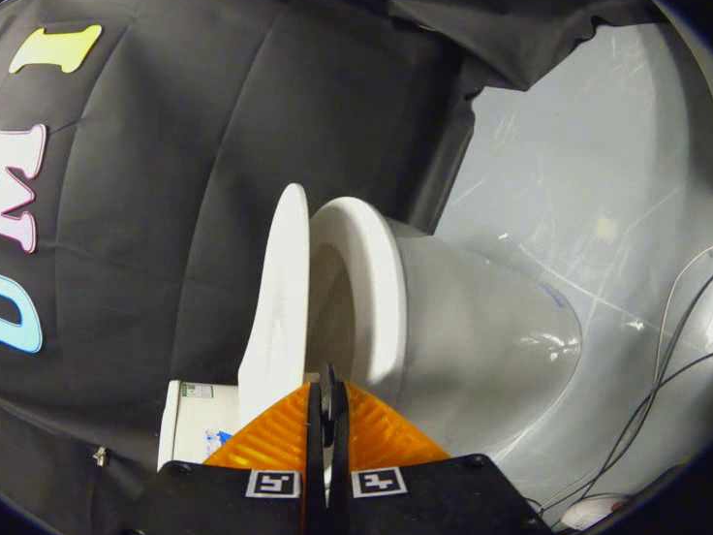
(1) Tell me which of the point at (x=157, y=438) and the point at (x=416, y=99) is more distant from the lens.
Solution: the point at (x=157, y=438)
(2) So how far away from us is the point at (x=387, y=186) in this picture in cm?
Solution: 74.4 centimetres
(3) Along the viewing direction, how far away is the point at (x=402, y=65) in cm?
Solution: 63.1 centimetres
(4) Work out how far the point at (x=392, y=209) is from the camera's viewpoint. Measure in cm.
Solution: 77.3 centimetres
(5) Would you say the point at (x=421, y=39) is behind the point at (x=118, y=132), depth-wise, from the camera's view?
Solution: yes
